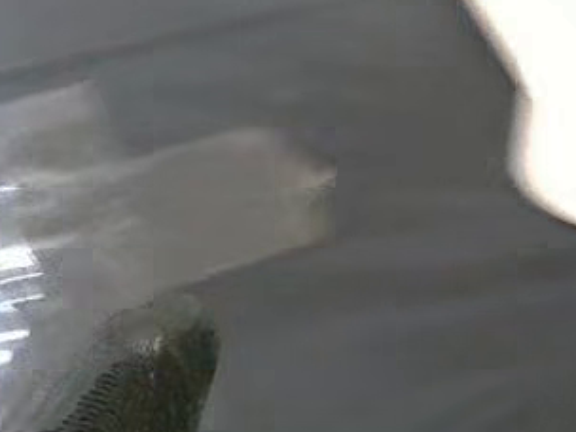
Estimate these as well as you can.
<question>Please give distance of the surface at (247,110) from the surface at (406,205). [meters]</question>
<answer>~0.071 meters.</answer>
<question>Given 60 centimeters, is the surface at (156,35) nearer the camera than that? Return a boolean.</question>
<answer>True</answer>
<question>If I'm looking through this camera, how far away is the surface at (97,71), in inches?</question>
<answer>~11.5 inches.</answer>
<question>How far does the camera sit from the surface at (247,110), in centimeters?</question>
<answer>~27.5 centimeters.</answer>
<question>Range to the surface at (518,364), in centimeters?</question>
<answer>~19.1 centimeters.</answer>
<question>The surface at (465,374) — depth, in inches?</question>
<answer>~7.5 inches.</answer>
